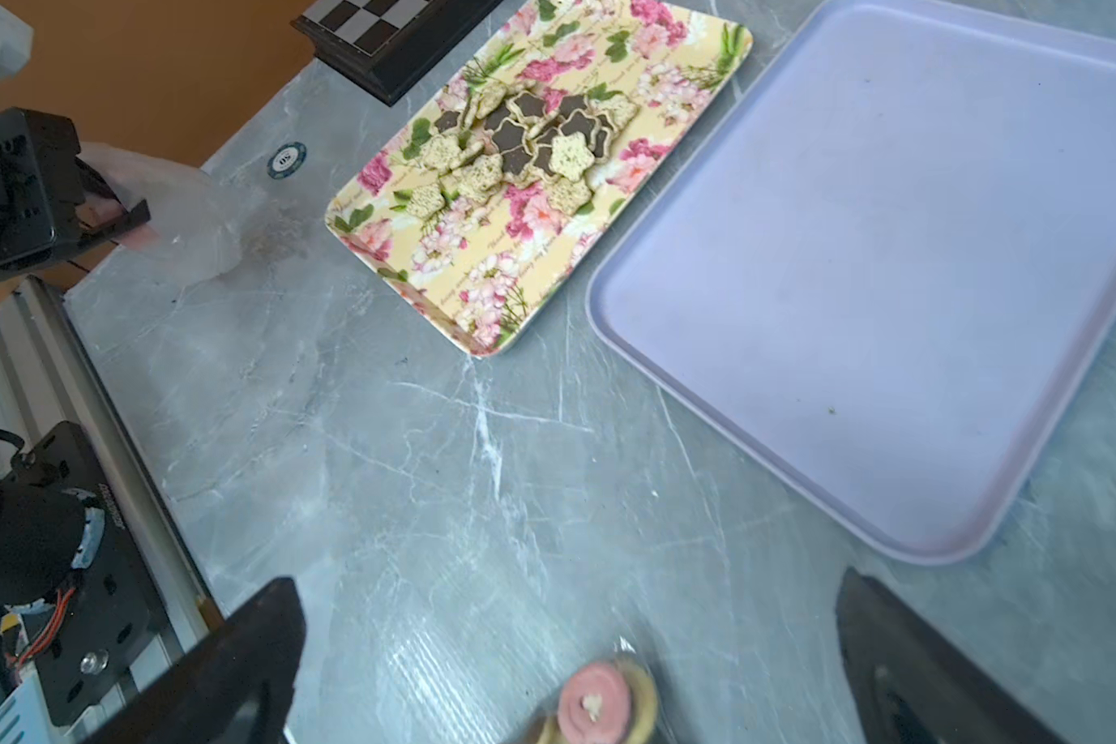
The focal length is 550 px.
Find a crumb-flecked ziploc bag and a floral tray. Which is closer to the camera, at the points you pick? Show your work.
Crumb-flecked ziploc bag: at (596, 741), depth ≈ 21.3 cm
Floral tray: at (477, 245), depth ≈ 38.6 cm
Depths: 21.3 < 38.6
Answer: crumb-flecked ziploc bag
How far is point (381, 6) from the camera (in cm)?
51.2
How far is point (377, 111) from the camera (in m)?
0.50
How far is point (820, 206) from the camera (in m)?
0.33
